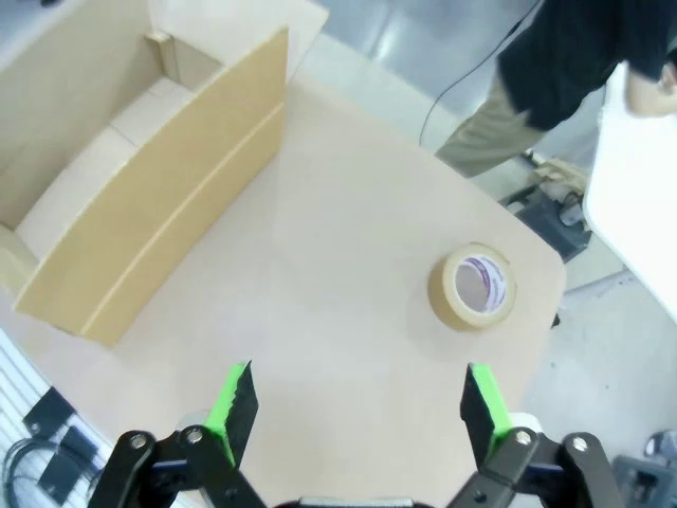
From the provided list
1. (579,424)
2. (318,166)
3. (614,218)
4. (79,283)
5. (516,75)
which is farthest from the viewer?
(579,424)

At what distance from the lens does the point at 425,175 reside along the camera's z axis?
56.0cm

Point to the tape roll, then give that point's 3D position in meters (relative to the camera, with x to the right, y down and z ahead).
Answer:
[475,287], at (0.195, 0.033, 0.528)

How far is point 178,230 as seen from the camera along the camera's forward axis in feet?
1.290

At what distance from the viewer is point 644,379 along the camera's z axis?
1.585 meters

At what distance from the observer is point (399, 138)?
57.0cm

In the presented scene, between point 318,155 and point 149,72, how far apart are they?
306 mm

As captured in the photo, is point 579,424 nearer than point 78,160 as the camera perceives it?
No

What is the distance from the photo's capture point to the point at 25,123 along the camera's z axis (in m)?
0.335

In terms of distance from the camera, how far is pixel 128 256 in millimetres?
327

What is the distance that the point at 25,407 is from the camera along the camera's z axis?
471 mm

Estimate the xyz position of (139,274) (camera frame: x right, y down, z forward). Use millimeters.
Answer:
(-213, 11, 370)

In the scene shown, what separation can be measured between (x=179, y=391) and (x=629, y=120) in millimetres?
1190

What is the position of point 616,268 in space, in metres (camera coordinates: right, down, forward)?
(1.487, 0.022, 1.686)

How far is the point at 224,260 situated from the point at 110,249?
0.187 m

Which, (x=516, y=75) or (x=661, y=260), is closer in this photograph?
(x=661, y=260)

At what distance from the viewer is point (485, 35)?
67.66 inches

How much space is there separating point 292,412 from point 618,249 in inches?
26.92
